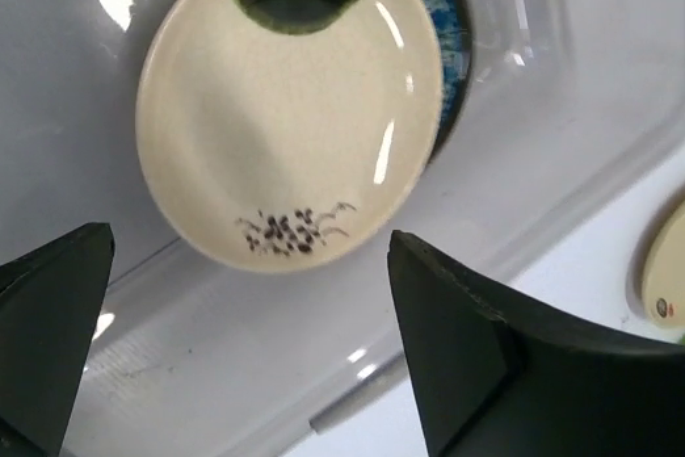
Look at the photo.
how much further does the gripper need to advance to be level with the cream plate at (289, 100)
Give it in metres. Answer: Approx. 0.099 metres.
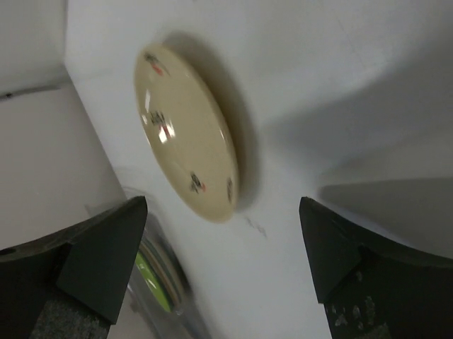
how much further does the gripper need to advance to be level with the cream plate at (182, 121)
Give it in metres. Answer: Approx. 0.100 metres.
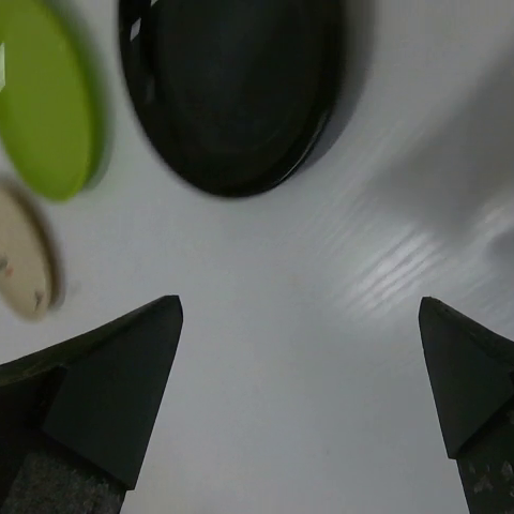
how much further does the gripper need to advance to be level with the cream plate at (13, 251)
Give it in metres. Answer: Approx. 0.209 metres.
